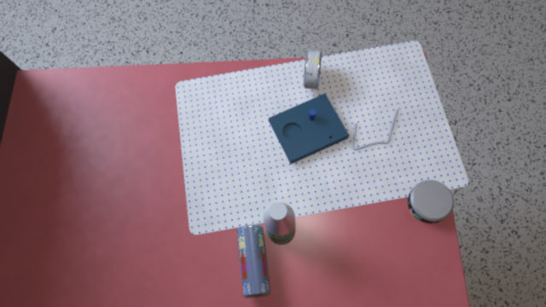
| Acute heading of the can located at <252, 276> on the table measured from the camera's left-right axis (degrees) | 83 |
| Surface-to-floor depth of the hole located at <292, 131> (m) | 0.008 |
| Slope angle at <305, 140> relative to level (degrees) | 1 |
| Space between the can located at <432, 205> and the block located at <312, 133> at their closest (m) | 0.173 |
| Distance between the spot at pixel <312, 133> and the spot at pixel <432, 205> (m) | 0.285 |
